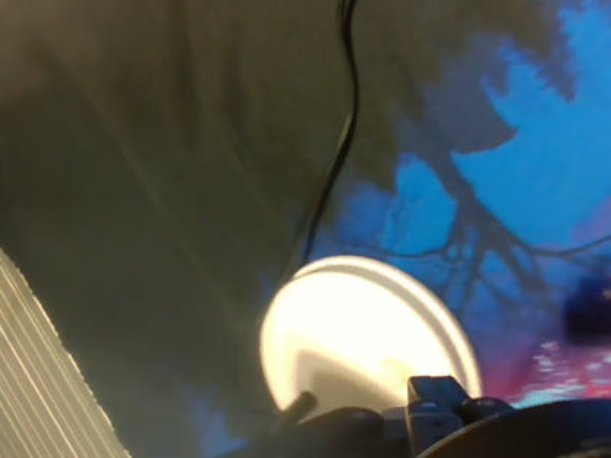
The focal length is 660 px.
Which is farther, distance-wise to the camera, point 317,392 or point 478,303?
point 317,392

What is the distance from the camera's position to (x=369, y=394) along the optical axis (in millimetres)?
380

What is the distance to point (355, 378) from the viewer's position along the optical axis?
0.38 metres

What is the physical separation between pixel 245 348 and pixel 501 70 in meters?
0.27

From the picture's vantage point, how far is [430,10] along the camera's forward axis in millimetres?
325

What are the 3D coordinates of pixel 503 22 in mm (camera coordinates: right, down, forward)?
(92, -96, 307)

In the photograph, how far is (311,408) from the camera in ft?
1.34

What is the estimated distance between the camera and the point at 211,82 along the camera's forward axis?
42.0cm

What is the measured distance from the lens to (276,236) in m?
0.43

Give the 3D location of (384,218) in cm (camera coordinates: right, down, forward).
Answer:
(4.5, -0.6, 37.4)

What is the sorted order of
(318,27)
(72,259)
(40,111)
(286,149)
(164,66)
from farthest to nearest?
(72,259), (40,111), (164,66), (286,149), (318,27)

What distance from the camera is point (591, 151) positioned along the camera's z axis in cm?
29.9

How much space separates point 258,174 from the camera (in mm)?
419

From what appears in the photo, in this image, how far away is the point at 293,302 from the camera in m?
0.40

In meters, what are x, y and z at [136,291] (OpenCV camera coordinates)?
(-0.133, 0.050, 0.529)

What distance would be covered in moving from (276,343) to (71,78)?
0.822 feet

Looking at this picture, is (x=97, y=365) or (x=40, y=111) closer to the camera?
(x=40, y=111)

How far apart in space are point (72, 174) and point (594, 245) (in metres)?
0.39

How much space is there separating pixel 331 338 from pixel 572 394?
0.13m

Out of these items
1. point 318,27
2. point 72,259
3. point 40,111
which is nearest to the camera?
point 318,27

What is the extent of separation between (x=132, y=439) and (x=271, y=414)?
18.5 centimetres

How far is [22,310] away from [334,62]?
43.4cm

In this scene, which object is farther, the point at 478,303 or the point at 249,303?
the point at 249,303
